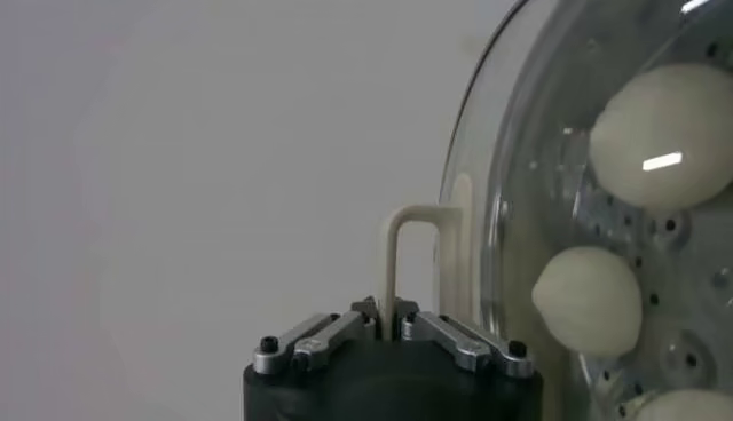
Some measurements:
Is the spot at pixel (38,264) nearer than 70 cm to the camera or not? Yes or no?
yes
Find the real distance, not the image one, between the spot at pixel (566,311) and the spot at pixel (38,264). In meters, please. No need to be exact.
0.61 m
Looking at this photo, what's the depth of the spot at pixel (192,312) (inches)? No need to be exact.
18 in
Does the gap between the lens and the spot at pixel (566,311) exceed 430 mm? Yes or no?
no
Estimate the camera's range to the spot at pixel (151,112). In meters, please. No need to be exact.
0.52 m
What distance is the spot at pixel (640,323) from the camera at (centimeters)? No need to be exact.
24 cm
